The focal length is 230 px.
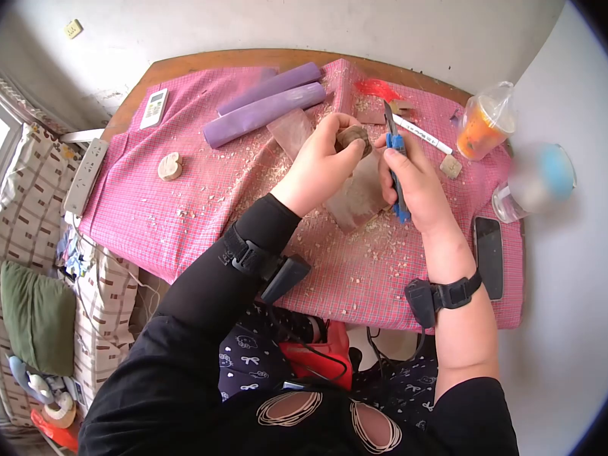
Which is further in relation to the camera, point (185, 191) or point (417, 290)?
point (185, 191)

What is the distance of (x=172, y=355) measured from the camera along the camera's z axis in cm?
19.3

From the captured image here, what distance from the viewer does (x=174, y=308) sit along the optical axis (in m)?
0.249

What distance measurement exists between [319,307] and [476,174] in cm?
40.1

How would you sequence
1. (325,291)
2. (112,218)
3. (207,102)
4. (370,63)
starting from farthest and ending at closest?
(370,63)
(207,102)
(112,218)
(325,291)

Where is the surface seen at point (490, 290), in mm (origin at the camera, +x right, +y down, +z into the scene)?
(330, 110, 303)

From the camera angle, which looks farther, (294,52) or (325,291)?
(294,52)

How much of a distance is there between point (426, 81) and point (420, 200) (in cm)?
45.9

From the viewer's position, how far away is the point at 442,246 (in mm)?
251

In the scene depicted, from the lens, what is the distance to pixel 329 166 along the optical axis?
250mm

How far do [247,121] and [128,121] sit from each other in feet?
1.244

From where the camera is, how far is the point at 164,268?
334 millimetres

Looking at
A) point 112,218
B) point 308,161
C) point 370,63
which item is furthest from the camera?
point 370,63

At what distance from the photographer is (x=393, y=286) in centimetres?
32.0

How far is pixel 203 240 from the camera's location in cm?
33.4

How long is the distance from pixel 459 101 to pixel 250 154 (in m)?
0.542

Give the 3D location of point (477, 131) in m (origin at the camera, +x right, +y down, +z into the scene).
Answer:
(0.315, -0.172, 0.309)

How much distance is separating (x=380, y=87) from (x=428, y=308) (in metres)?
0.449

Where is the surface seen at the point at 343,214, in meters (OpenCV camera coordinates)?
(0.060, -0.020, 0.346)

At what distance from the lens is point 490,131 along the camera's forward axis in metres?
0.275

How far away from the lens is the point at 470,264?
0.803 ft

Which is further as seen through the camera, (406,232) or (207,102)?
(207,102)

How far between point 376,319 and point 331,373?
0.250 meters
